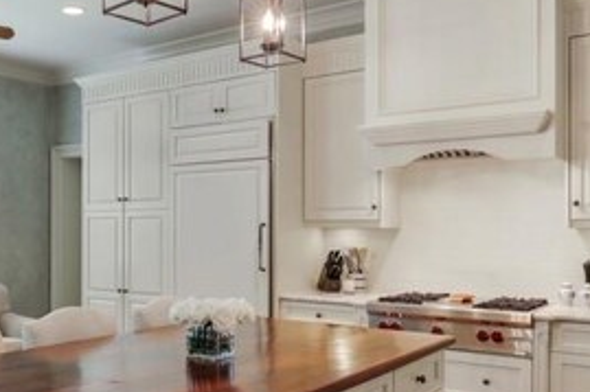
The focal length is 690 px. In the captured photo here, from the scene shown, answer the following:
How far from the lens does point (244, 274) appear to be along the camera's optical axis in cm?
461

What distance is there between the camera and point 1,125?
632 centimetres

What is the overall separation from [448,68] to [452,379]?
173cm

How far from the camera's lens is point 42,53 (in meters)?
6.16

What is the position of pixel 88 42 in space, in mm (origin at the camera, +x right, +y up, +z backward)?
(-1793, 1326, -5865)

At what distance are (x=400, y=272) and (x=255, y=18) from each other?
256cm

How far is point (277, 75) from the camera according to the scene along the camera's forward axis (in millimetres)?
4597

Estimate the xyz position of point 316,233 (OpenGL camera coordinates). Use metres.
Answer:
(0.13, -0.27, -4.91)

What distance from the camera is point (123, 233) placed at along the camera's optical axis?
5255 millimetres

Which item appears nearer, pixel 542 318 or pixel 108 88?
pixel 542 318

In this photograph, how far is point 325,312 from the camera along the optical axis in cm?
439

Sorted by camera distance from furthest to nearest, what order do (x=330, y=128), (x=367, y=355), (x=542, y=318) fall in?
(x=330, y=128) > (x=542, y=318) > (x=367, y=355)

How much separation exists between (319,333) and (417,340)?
401mm

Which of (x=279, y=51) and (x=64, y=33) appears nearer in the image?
(x=279, y=51)

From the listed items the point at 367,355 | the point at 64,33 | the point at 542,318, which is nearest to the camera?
the point at 367,355

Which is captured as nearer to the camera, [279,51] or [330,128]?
[279,51]

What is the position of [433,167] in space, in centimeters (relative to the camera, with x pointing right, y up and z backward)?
(86, 18, -468)

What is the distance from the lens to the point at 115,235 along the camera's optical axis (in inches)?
209

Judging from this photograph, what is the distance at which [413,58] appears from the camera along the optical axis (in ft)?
13.7

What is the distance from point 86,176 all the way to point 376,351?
12.1ft

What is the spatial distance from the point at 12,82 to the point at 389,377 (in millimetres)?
5325

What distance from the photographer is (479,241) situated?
4512mm

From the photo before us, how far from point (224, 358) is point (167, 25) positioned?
3.80 meters
